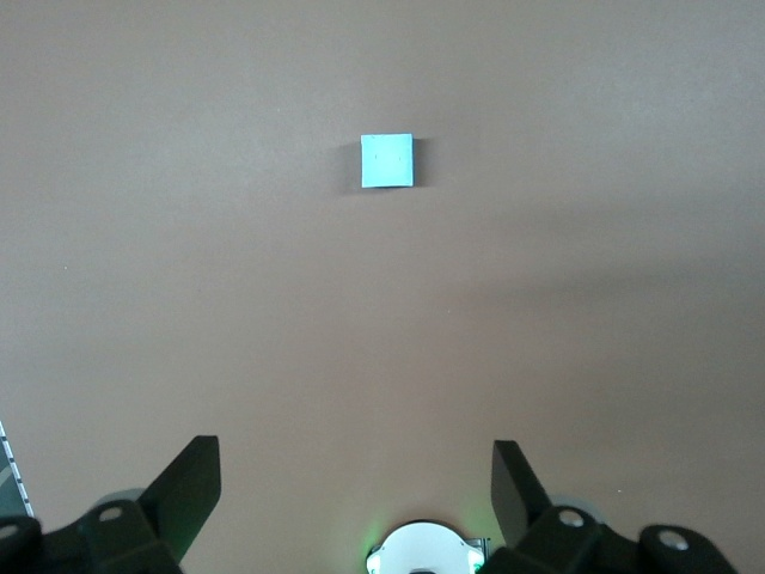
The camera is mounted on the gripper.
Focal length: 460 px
Tell me how much farther the gripper must advance to line up with the blue block. I need it in m.
Around 0.39 metres

Q: in the gripper's frame, how should the end effector translate to align with the blue block? I need it in m.
Right by 0.01 metres, up by 0.19 metres

